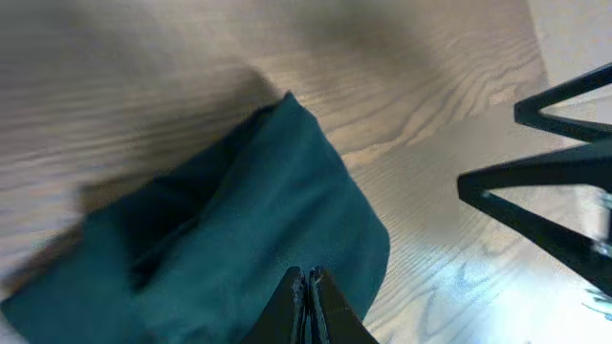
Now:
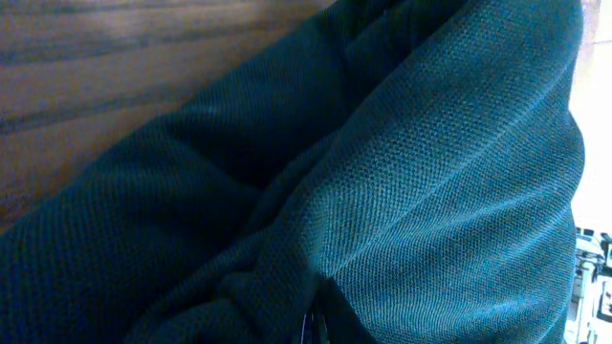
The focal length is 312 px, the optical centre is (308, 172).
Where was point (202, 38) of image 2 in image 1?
[172, 152]
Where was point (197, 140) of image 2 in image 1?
[167, 189]
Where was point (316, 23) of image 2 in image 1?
[224, 140]
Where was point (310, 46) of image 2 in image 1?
[220, 149]
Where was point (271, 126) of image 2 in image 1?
[199, 183]
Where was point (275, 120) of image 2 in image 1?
[201, 180]
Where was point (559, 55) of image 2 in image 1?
[303, 144]
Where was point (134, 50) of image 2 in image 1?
[146, 159]
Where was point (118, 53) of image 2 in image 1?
[141, 160]
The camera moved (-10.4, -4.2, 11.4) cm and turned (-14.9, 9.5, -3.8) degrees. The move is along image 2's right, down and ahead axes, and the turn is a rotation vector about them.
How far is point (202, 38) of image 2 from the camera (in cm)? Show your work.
In image 1: (172, 152)
Lens distortion: small
Without the rotation = (172, 152) rotated by (14.9, -9.5, 3.8) degrees = (99, 48)
Disparity in x = 99 − 202 = -103 px
Pixels from centre = 99 − 308 = -209 px
Depth = (focal length × move right − pixels from centre × move ahead) / disparity = (312 × (-10.4) − (-209) × 11.4) / (-103) = (-3244.8 − (-2382.6)) / (-103) = -862.2 / (-103) = 8.4 cm
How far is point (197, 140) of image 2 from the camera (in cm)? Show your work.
In image 1: (167, 189)
Lens distortion: small
Without the rotation = (167, 189) rotated by (14.9, -9.5, 3.8) degrees = (96, 92)
Disparity in x = 96 − 197 = -101 px
Pixels from centre = 96 − 308 = -212 px
Depth = (focal length × move right − pixels from centre × move ahead) / disparity = (312 × (-10.4) − (-212) × 11.4) / (-101) = (-3244.8 − (-2416.8)) / (-101) = -828 / (-101) = 8.2 cm
